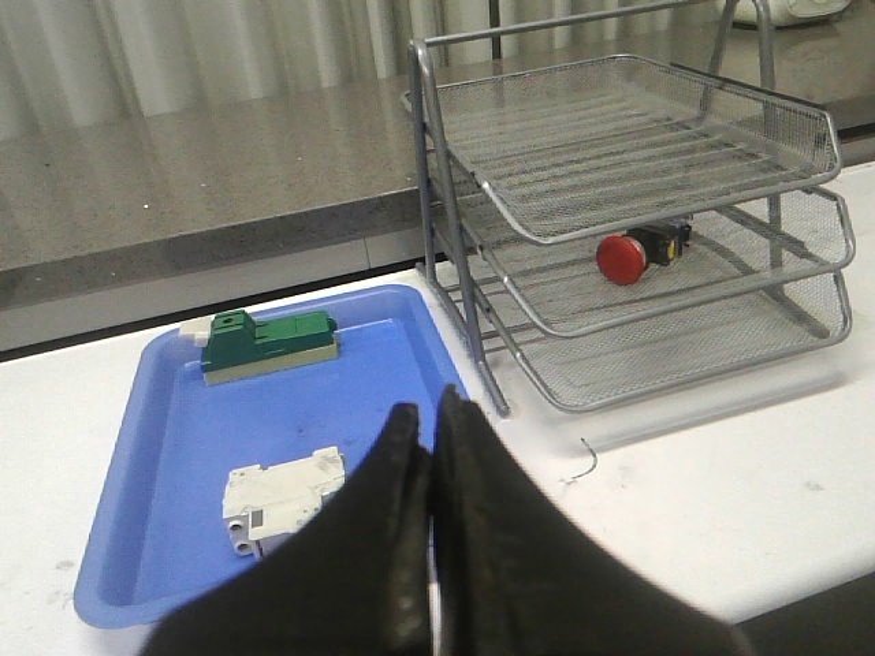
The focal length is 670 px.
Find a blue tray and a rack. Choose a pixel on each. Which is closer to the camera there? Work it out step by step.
Blue tray: pixel (159, 550), depth ≈ 43.9 cm
Rack: pixel (548, 160), depth ≈ 56.2 cm
Depths: 43.9 < 56.2
Closer to the camera: blue tray
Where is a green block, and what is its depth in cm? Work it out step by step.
Position in the image: (244, 347)
Edge pixels: (203, 351), (335, 324)
Size in pixels = √((335 - 203)² + (351 - 324)²) = 135 px
Physical size ≈ 11.6 cm
Depth = focal length · physical size / size in pixels = 670 · 11.6 / 135 = 57.6 cm
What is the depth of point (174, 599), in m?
0.377
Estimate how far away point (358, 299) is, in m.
0.649
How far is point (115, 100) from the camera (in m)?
1.152
